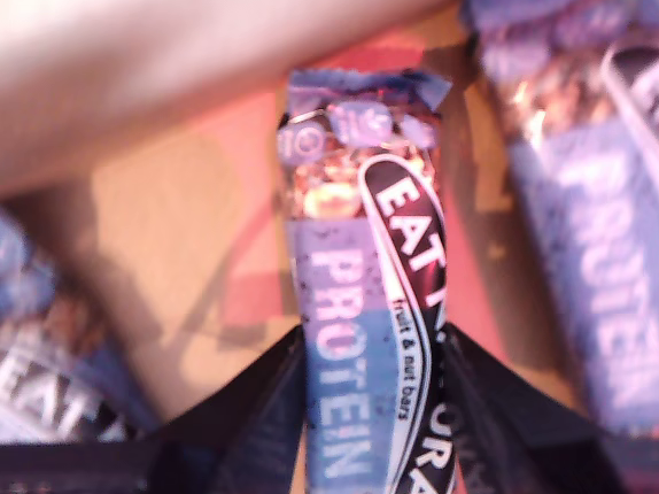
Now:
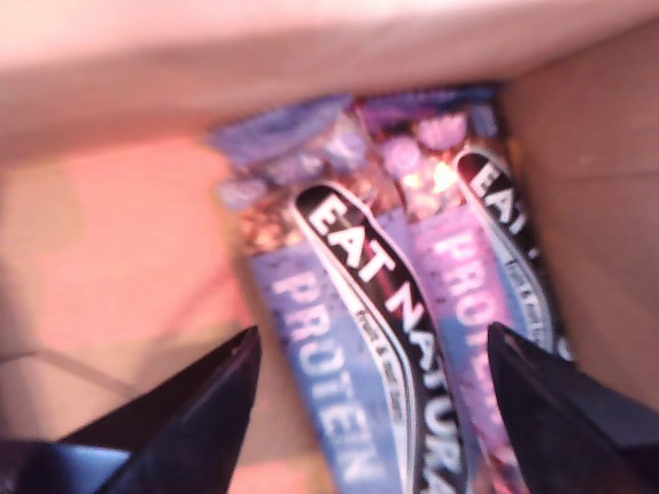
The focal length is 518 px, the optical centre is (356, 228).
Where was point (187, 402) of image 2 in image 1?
on the gripper
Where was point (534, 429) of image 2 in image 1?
on the gripper
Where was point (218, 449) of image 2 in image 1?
on the gripper
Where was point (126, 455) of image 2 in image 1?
on the gripper
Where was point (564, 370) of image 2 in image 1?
on the gripper
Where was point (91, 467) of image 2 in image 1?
on the gripper
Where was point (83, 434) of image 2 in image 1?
on the gripper
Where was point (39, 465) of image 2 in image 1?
on the gripper
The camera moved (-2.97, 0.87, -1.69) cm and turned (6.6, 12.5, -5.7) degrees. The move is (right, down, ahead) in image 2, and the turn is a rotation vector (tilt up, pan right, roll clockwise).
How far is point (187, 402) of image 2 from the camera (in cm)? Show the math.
Match in image 1: it moves with the camera, so can't triangulate
Depth by eye ~ 9.2 cm
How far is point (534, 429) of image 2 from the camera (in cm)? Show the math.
Match in image 1: it moves with the camera, so can't triangulate
Depth by eye ~ 10.4 cm
